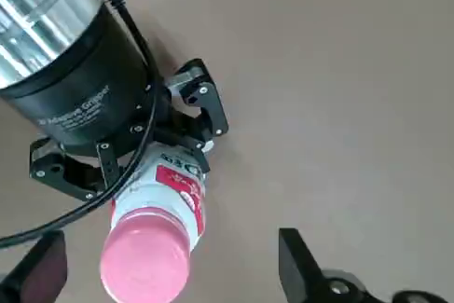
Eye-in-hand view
Would the hand remain short of the red-pink label at (186, 186) following a 10 cm forward move along its axis? no
Measured only along the gripper's pointing direction, how far away from the fingertips is the pink cap (cm)? Number only. 0.7
In the gripper's frame of reference, is the pink cap up or down from the jaws' axis, and how much (cm)? 1.6 down
From the tips of the fingers, how far forward along the approach axis is the bottle at (158, 219) (cm)? Number only. 1.8
Determine if the pink cap is positioned left of the end effector. yes
